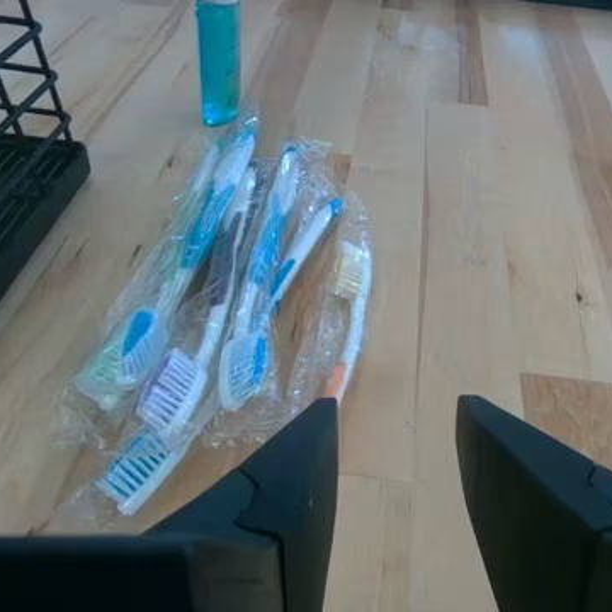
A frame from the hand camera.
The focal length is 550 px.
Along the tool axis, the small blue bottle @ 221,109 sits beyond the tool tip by 26 centimeters.
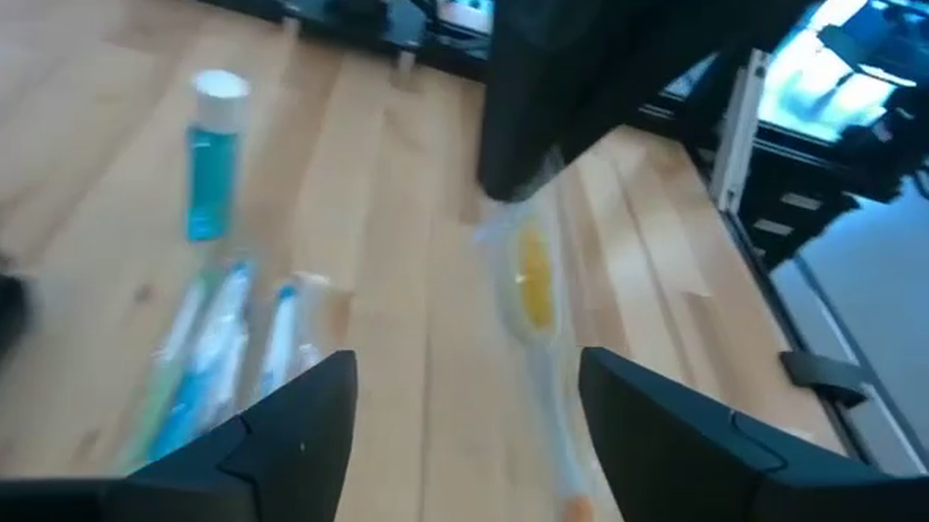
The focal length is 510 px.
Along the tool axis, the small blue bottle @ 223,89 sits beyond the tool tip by 15 centimeters.
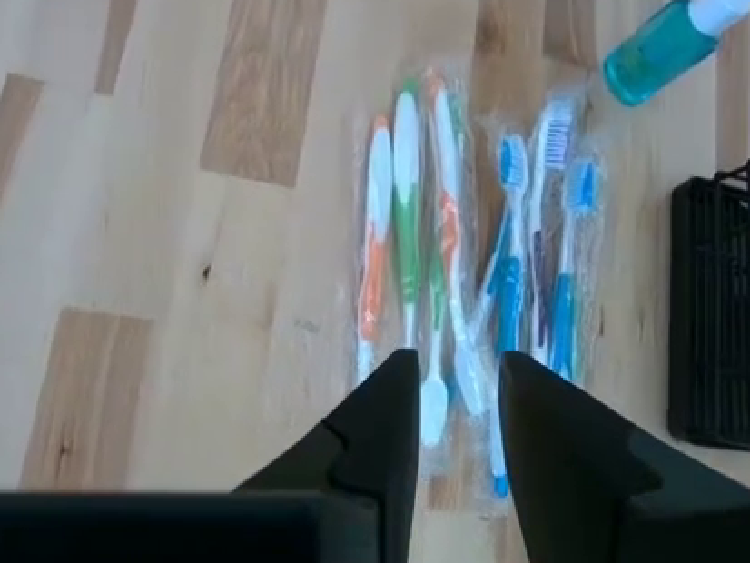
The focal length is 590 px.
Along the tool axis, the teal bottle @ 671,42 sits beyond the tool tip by 25 centimeters.
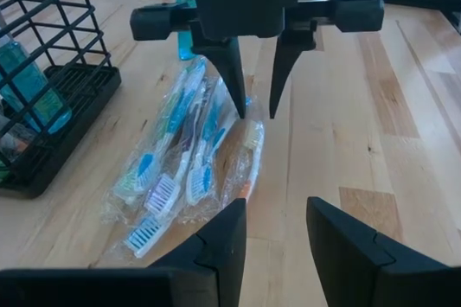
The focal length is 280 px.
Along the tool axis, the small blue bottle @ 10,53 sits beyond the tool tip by 10 centimeters.
